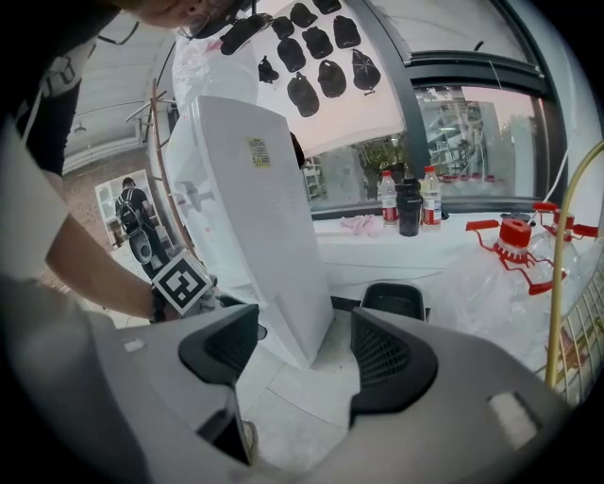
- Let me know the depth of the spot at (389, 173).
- Roughly 46.9 cm.
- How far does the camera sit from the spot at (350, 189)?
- I'd estimate 79.4 cm.
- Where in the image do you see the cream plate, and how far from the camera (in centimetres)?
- This image doesn't seem to have a cream plate in it.
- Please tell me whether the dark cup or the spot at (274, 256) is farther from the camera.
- The dark cup lies farther out.
